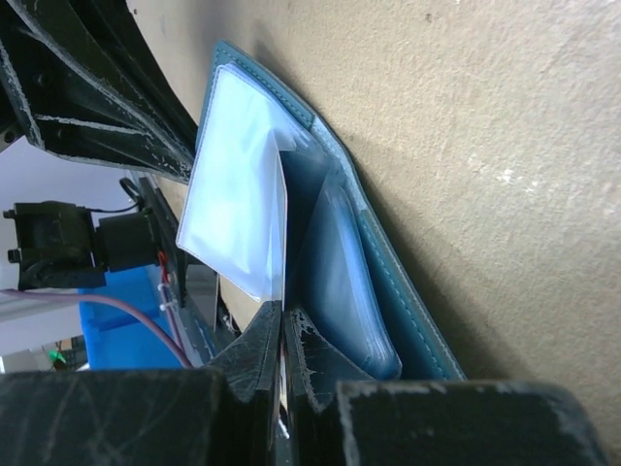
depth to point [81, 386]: 3.2 cm
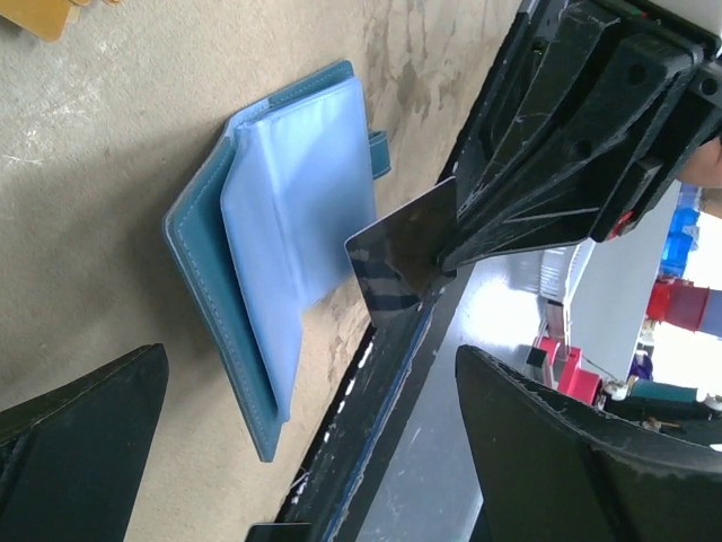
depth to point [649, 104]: 18.9 cm
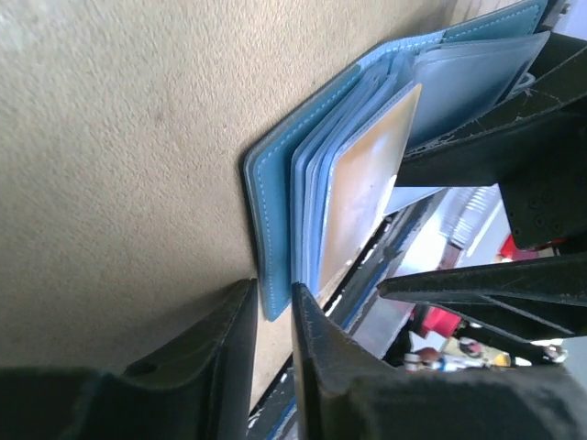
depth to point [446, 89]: 16.0 cm
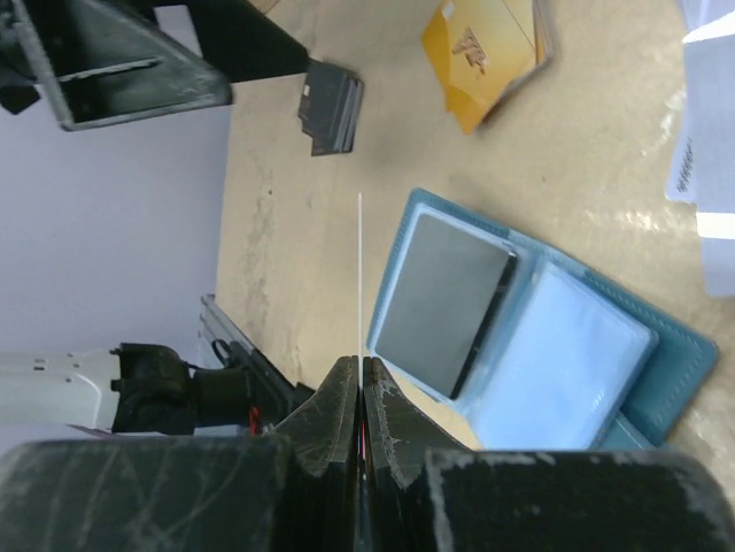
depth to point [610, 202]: 20.1 cm
